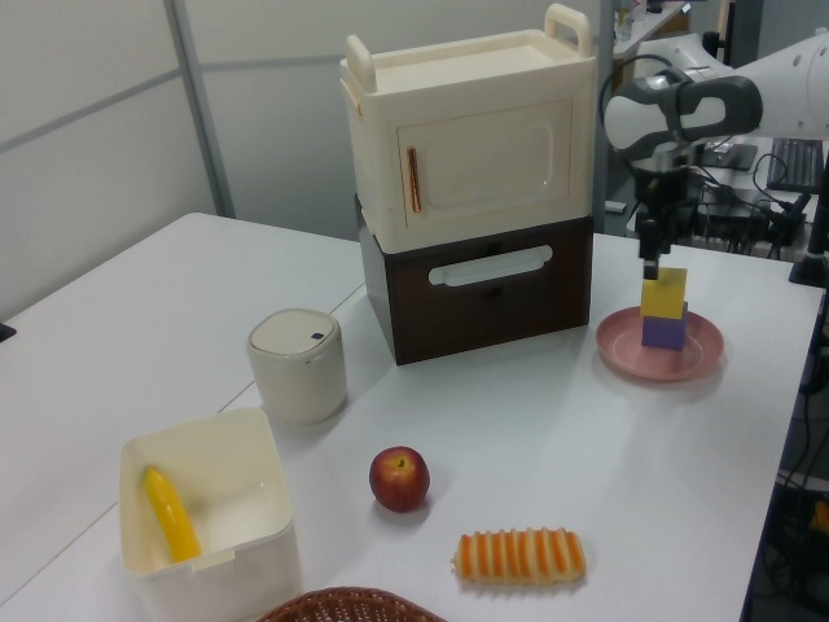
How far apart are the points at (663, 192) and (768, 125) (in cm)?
31.7
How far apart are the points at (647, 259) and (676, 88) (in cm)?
33.1
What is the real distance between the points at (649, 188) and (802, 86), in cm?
37.3
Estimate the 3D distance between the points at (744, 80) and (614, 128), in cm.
20.1
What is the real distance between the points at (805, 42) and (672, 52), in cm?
25.5
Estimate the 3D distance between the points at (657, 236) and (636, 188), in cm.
8.2
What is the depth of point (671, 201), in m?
1.141
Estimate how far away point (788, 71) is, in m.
0.787
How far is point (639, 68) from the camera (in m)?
1.073
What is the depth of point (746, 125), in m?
0.828
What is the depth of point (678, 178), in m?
1.126
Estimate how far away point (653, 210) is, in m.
1.152
